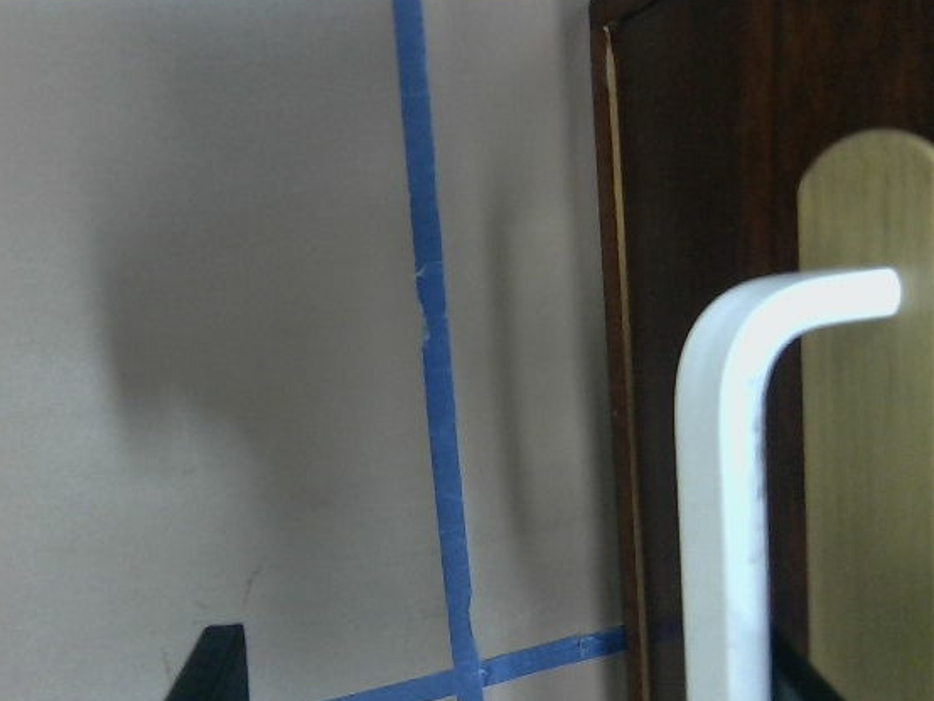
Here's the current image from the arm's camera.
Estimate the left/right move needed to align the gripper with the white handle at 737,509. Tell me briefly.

Just about 1.7 in right.

